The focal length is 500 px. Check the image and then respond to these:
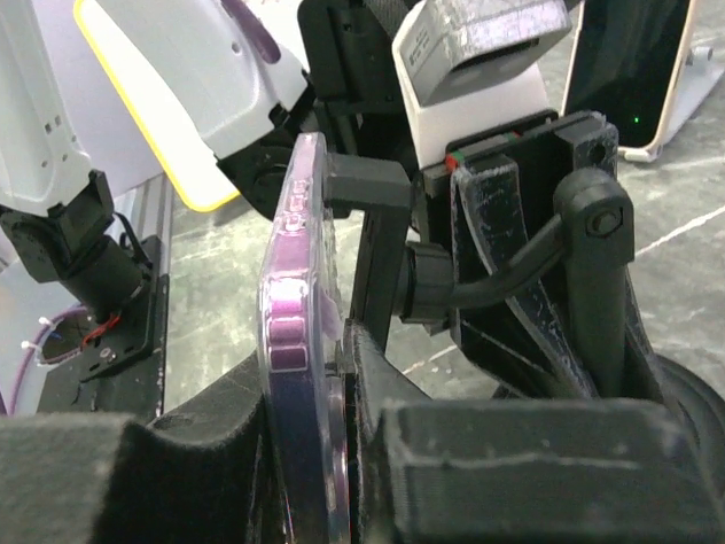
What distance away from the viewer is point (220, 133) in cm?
27.5

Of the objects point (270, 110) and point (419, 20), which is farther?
point (270, 110)

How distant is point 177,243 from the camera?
0.527 metres

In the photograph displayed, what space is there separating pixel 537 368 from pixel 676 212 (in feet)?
0.567

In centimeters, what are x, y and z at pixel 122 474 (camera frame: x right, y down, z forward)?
(-1.7, 1.4, 3.4)

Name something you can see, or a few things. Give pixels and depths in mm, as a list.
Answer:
- black phone stand (586, 293): 170 mm

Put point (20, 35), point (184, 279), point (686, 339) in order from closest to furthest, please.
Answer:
point (686, 339)
point (20, 35)
point (184, 279)

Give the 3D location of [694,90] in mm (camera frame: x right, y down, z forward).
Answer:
(245, -134, 370)

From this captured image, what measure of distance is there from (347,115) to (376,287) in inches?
4.97

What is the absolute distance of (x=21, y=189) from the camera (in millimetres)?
362

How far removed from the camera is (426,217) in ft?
0.664

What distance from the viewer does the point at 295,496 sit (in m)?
0.084

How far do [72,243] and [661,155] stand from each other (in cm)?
45.7

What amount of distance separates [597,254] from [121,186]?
71.4cm

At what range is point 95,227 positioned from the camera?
1.425 feet

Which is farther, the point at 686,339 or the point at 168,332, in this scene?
the point at 168,332

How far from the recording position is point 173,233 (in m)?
0.548

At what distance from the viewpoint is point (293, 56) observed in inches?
10.84
